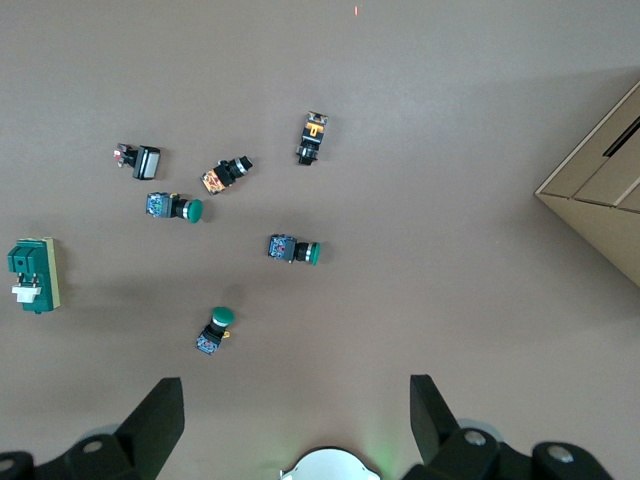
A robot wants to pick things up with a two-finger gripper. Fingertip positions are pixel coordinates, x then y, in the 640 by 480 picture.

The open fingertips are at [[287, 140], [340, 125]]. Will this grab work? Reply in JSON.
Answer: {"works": true}

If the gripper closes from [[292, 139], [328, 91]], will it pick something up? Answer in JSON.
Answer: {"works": false, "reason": "slips"}

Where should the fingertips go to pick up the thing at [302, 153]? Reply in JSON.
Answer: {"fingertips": [[296, 134], [327, 146]]}

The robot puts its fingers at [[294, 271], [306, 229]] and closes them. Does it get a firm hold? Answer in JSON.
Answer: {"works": true}

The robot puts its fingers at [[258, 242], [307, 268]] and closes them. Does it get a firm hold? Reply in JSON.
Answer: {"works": true}

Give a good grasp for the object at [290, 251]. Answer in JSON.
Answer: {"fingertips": [[291, 264], [298, 231]]}

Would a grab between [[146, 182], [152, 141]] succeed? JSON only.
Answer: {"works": true}

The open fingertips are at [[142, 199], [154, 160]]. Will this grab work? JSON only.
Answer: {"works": false, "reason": "finger_hits_object"}

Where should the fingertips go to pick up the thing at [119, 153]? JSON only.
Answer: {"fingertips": [[134, 181], [147, 137]]}

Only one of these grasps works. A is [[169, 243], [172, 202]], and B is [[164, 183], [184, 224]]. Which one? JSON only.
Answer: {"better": "B", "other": "finger_hits_object"}

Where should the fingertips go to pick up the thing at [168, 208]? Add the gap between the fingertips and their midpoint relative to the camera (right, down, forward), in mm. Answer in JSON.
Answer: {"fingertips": [[176, 222], [179, 187]], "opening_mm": 56, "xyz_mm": [-230, -57, 613]}

